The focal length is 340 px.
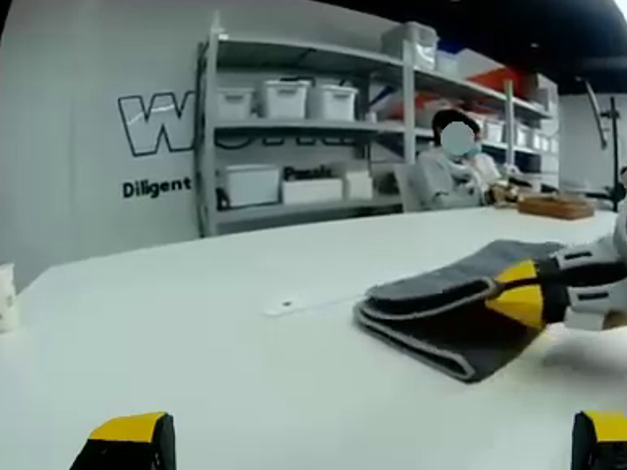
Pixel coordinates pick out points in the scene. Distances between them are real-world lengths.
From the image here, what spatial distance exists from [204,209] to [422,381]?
2.37m

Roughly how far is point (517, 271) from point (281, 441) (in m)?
0.22

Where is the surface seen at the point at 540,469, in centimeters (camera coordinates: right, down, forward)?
(11.7, 12.5, 12.2)

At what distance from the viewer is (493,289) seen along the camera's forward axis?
0.789ft

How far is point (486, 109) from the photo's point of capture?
12.406ft

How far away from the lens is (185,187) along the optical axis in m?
2.45

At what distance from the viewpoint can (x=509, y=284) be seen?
238 mm

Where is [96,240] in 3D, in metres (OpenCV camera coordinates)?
(-1.601, 0.001, 2.153)

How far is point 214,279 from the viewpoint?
0.54 meters

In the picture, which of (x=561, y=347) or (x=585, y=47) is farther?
(x=585, y=47)

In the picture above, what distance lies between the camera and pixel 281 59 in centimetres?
236.8

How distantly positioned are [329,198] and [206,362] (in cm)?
235.8

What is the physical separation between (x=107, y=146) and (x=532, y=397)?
2.66 m

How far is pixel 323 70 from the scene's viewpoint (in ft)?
8.98

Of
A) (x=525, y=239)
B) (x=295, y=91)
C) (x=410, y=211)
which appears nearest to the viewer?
(x=525, y=239)

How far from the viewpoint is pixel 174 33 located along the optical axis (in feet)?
7.22

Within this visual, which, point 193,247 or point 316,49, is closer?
point 193,247

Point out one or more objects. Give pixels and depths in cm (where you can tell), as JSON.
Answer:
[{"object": "seated person", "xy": [454, 169], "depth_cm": 172.0}, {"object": "small white tag", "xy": [287, 305], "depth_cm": 40.7}, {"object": "white table", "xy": [318, 415], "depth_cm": 20.4}, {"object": "folded grey towel", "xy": [451, 313]}]
